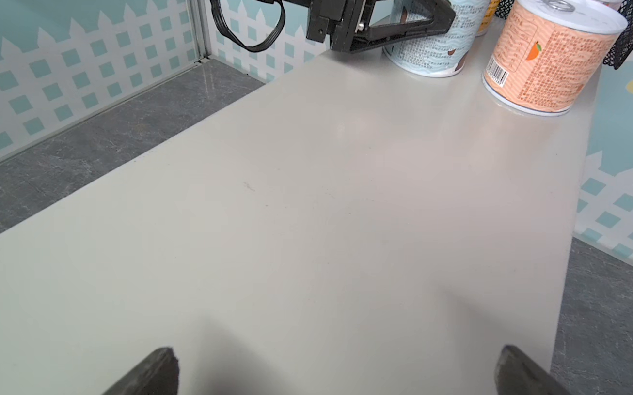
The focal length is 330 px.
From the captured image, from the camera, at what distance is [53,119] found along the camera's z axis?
2.457 ft

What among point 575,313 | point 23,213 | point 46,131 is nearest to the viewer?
point 575,313

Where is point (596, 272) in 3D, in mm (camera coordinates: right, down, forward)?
(522, 130, 576)

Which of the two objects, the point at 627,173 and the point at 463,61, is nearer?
the point at 463,61

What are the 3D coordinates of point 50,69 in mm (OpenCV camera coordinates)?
(-547, -250, 700)

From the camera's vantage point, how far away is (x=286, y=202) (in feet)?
0.550

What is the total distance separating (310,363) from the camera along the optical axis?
0.122 meters

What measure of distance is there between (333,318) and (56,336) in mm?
98

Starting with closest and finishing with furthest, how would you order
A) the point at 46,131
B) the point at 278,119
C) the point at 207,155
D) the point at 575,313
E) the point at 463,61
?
the point at 207,155, the point at 278,119, the point at 463,61, the point at 575,313, the point at 46,131

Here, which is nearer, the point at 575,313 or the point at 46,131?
the point at 575,313

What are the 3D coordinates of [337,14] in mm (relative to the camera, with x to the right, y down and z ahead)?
(15, -118, 218)

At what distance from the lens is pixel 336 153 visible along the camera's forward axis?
0.195 metres

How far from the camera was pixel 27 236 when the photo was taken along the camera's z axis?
0.479 feet

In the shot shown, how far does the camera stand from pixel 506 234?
0.166 m

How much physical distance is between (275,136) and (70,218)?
0.106 meters

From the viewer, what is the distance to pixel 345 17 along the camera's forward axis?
21.8 centimetres

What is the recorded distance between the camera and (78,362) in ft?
0.387

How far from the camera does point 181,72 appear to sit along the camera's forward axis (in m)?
0.878

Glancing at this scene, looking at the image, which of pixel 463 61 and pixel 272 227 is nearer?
pixel 272 227

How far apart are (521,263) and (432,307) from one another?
56mm

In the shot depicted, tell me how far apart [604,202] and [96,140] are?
101.4 centimetres

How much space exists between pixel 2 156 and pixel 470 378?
2.827 feet

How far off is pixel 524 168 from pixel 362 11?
0.475 feet
